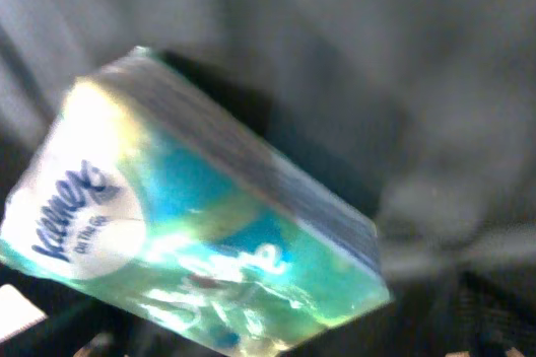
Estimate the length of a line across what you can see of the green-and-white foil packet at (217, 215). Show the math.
Real size ~ 5.0 cm
Opposite edges: (156, 322), (261, 139)
Apparent size = sqrt((261 - 156)**2 + (322 - 139)**2) = 211 px
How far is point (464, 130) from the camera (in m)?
0.08
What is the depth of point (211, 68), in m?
0.07
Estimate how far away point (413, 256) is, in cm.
10.3
